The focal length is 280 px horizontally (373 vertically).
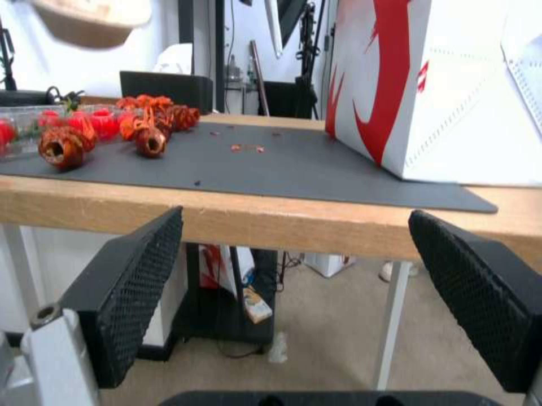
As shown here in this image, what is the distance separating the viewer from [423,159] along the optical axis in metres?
0.277

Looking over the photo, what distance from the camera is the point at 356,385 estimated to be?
3.416ft

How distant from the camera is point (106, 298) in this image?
0.069m

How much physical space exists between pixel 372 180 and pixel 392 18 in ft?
0.450

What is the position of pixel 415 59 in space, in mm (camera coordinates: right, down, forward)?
(138, -104, 263)

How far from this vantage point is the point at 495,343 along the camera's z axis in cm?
7.6

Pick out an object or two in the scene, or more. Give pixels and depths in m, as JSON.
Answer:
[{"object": "white table leg", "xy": [392, 315], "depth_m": 0.882}, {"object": "bag", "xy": [429, 85], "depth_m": 0.262}]

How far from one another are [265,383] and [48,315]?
3.547 feet

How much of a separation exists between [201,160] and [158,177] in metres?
0.065

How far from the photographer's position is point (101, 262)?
0.263ft

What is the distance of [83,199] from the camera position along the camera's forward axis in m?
0.209

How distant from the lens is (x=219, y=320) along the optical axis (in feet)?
3.932

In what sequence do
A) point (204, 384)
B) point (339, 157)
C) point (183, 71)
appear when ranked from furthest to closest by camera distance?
point (204, 384) → point (183, 71) → point (339, 157)

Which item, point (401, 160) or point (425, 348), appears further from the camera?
point (425, 348)

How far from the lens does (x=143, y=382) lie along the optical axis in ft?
3.268

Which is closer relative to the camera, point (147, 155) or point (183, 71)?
point (147, 155)

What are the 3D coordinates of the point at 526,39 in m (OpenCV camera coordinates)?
(0.245, -0.118, 0.262)

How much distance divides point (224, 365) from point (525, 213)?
1.065 m
